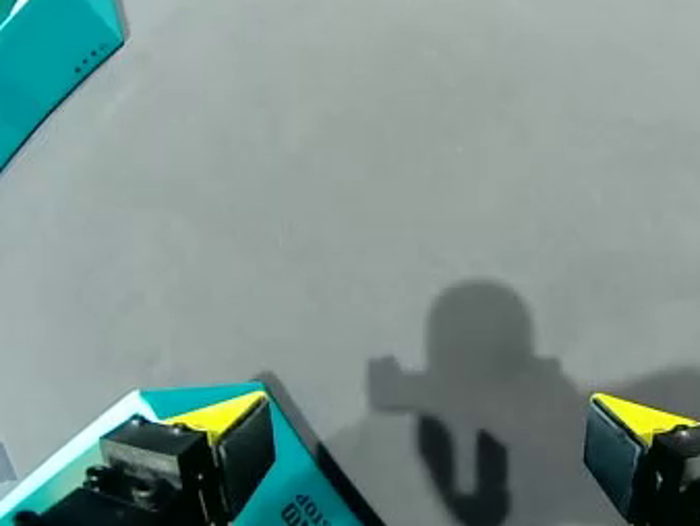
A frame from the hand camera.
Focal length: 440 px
Range to pixel (x=487, y=421), in millimetres? Leave out the unit. 270
What's the depth to pixel (x=309, y=226), in millimetres? Leave out the unit. 324
Does pixel (x=119, y=177) or pixel (x=493, y=170) sit farther from the camera? pixel (x=119, y=177)
